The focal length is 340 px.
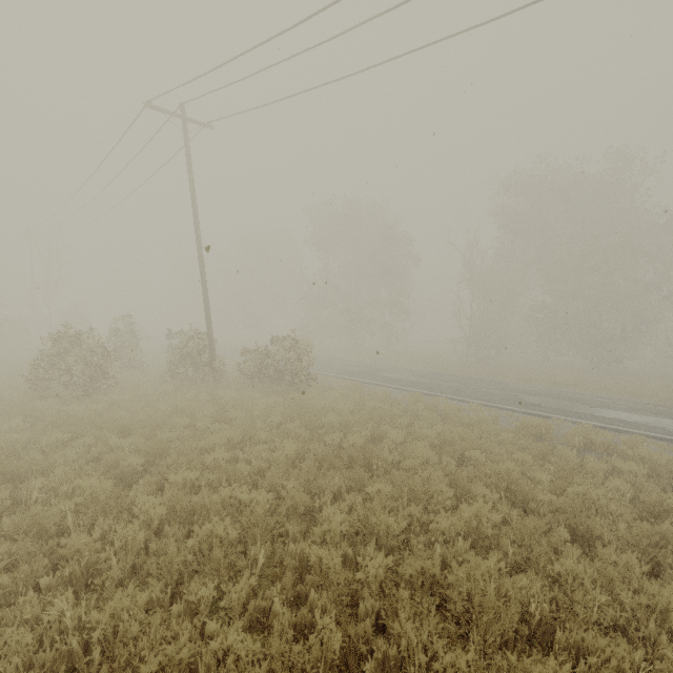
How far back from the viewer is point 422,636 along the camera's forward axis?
3465 millimetres

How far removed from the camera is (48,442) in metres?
8.23

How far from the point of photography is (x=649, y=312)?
24625 millimetres

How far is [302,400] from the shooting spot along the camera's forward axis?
12.6 meters

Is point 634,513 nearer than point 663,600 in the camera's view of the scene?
No

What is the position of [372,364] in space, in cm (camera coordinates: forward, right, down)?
(2562, 276, 212)

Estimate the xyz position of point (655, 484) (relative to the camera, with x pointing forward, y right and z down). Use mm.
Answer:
(7930, 7521, 3482)

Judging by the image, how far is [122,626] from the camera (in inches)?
139

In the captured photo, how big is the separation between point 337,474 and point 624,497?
5918 mm

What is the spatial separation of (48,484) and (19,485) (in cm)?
52

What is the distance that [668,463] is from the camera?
8.57 meters

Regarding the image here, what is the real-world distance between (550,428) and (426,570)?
8.88m

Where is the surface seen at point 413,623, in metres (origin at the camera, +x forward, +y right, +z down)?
(3.95, 0.91, 3.36)

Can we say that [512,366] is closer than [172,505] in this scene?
No

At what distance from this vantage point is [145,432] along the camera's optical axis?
9.12 metres

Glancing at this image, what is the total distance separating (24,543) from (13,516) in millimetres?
849

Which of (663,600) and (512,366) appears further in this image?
(512,366)

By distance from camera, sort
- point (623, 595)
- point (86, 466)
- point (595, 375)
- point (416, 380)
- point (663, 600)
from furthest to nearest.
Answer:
point (595, 375)
point (416, 380)
point (86, 466)
point (623, 595)
point (663, 600)

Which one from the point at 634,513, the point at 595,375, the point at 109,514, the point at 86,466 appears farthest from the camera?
the point at 595,375

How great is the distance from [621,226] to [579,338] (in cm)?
955

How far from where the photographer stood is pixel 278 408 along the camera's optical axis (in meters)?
11.7

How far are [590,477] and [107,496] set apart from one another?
9.76 metres
